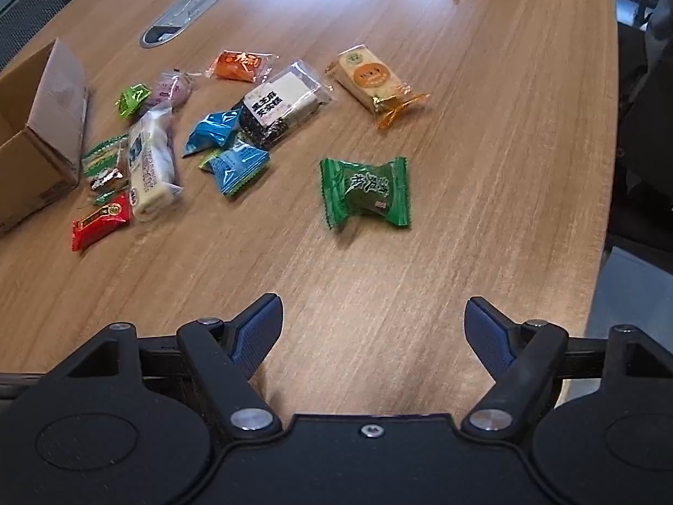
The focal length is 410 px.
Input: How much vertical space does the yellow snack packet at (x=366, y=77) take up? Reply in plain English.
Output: Its top is 24 millimetres up.
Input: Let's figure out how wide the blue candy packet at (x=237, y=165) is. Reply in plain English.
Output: The blue candy packet at (x=237, y=165): about 43 millimetres.
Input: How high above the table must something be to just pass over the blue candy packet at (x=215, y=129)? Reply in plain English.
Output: Its top is 24 millimetres up.
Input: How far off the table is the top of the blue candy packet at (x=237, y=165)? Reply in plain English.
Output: It reaches 25 millimetres.
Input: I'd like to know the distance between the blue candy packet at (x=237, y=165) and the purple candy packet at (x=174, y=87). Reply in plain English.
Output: I get 163 millimetres.
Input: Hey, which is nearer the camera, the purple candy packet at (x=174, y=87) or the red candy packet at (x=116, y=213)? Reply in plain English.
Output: The red candy packet is the nearer one.
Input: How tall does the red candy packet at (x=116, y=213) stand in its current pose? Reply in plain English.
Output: It stands 18 millimetres high.
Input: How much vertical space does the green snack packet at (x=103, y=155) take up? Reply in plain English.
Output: It stands 22 millimetres high.
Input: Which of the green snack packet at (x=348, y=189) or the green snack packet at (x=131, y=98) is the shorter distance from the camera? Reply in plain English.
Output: It's the green snack packet at (x=348, y=189).
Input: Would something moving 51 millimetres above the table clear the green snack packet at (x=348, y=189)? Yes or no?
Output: yes
